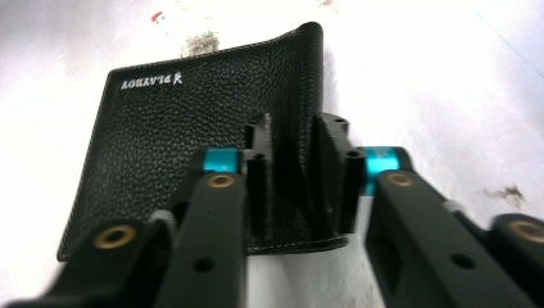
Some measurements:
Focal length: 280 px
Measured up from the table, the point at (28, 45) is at 0 millimeters.
